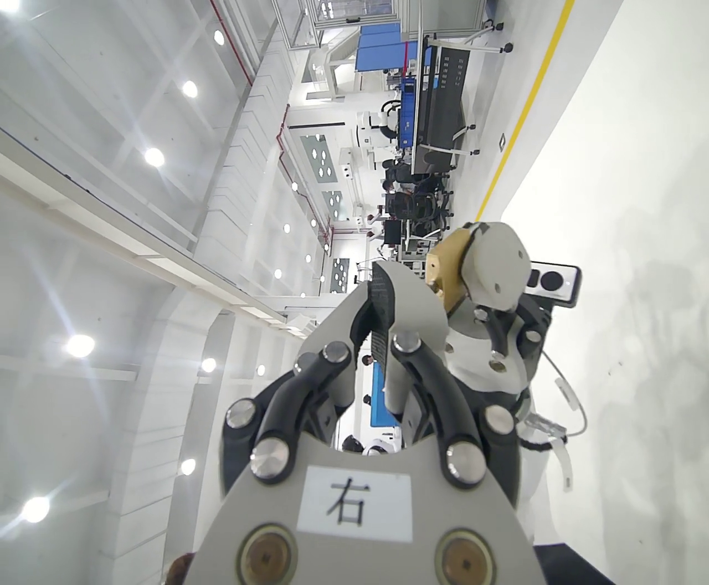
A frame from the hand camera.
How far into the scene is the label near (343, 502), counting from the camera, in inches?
2.2
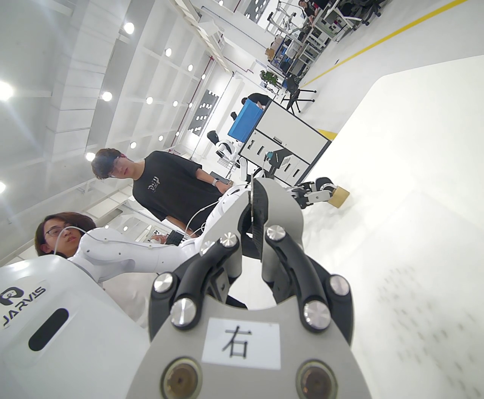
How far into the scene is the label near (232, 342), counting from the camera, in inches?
2.0
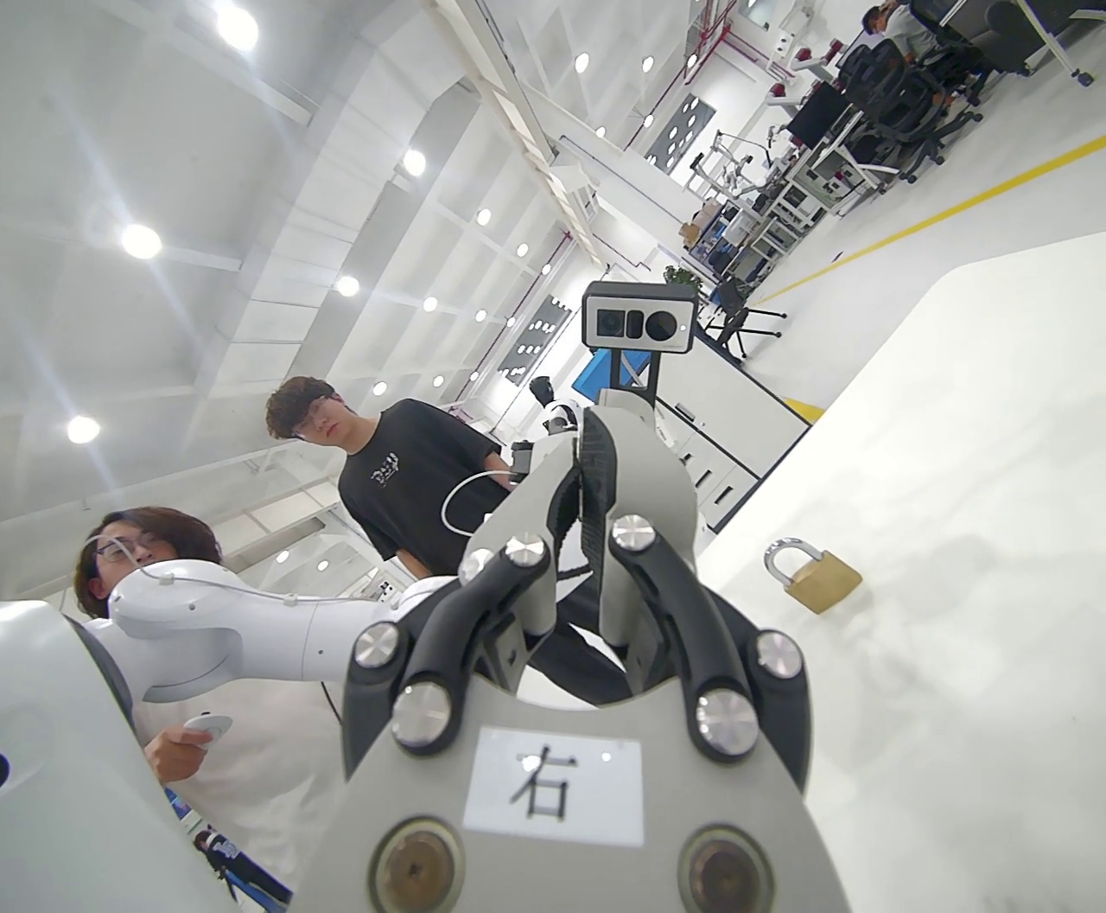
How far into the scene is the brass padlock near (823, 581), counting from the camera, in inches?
11.7
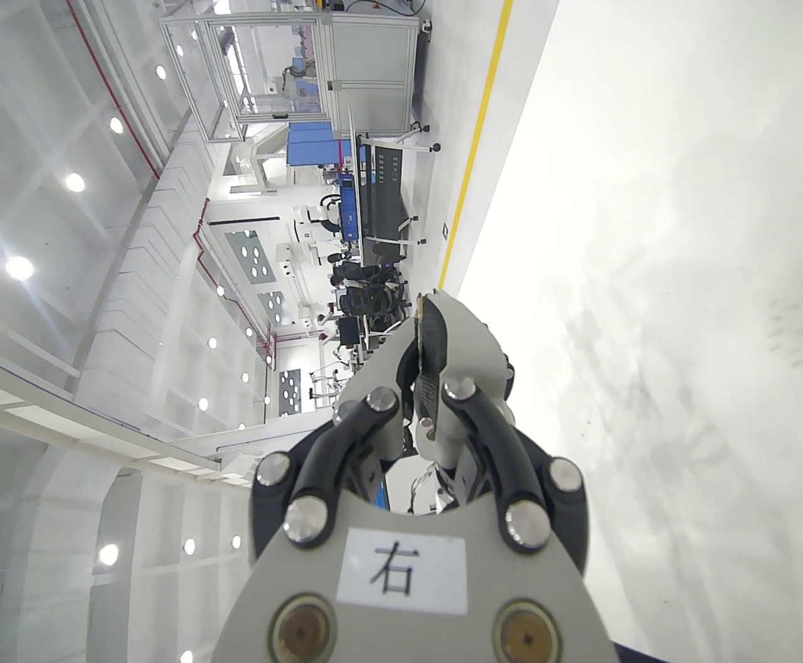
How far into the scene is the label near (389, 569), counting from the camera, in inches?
2.0
